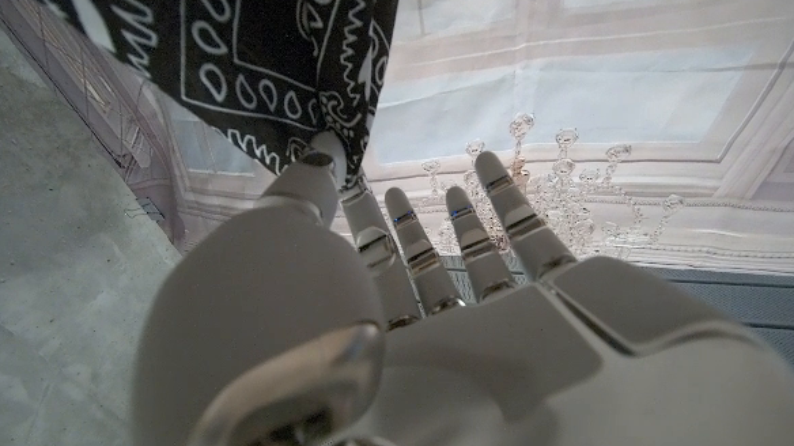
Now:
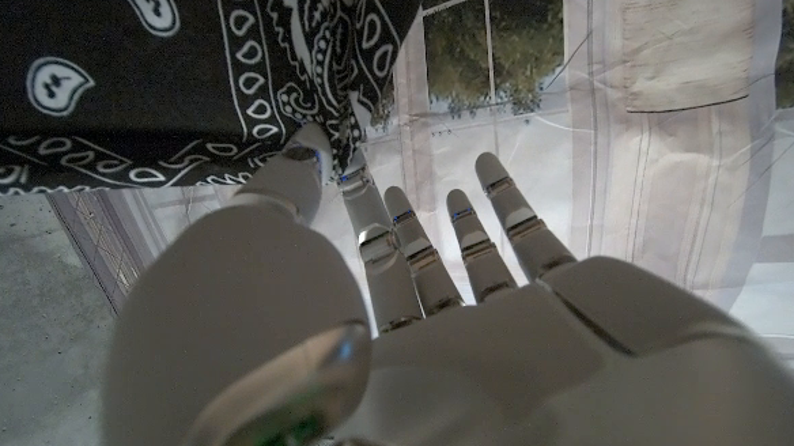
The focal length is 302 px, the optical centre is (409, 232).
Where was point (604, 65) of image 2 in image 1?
out of view
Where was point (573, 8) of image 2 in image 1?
out of view
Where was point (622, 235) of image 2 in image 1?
out of view
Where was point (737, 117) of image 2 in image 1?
out of view
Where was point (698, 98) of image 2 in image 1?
out of view
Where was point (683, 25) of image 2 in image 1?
out of view
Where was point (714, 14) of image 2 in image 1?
out of view
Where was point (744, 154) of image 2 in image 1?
out of view
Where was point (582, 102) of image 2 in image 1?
out of view
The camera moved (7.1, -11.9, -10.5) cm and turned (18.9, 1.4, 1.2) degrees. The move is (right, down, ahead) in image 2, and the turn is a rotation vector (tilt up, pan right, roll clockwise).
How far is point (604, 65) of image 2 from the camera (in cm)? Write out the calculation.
Same point in image 1: out of view, so can't triangulate
Estimated depth ~ 31.5 cm
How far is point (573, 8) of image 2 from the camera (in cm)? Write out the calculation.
Same point in image 1: out of view, so can't triangulate
Estimated depth ~ 31.1 cm
